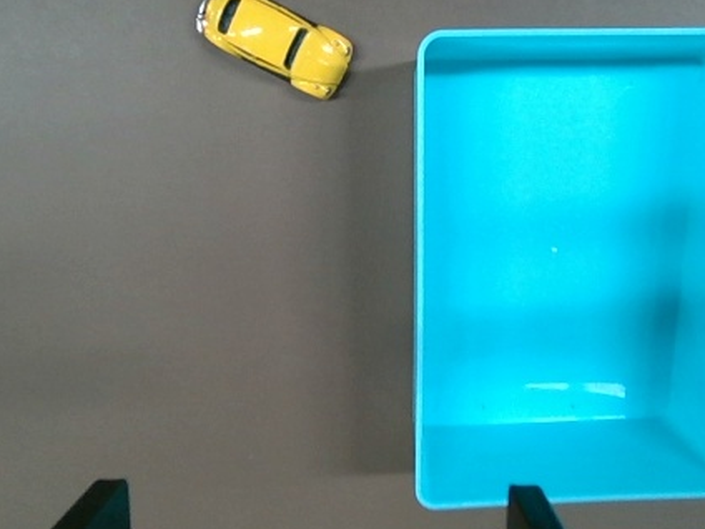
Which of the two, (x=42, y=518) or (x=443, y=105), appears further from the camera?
(x=42, y=518)

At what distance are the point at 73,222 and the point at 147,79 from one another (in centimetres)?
12.4

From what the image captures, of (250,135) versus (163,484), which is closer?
(250,135)

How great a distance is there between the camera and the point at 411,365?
53.5 cm

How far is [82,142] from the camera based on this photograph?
1.596ft

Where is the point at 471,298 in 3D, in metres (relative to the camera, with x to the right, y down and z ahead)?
(0.097, 0.028, 0.522)

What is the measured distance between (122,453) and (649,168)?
491 mm

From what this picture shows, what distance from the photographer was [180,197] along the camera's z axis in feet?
1.635

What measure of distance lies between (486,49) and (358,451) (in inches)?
13.40

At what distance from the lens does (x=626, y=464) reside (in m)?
0.484

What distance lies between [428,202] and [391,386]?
158 millimetres

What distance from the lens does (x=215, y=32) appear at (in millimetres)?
449

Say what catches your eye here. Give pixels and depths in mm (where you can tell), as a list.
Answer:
- yellow beetle car (271, 40): 442 mm
- turquoise bin (424, 278)

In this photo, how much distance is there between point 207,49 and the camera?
474mm

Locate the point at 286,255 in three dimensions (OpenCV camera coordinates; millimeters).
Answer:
(-52, -7, 511)

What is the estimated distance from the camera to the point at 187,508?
56.2cm

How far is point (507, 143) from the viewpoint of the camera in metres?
0.492

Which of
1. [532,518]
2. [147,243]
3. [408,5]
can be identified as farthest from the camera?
[147,243]
